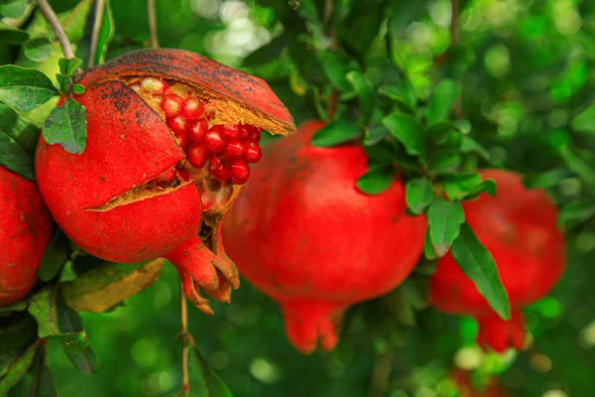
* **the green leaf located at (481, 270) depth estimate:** 51.1 cm.
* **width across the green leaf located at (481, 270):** 1.5 cm.
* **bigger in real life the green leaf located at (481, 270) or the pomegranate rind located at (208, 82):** The pomegranate rind.
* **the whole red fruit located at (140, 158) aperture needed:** 8.7 cm.
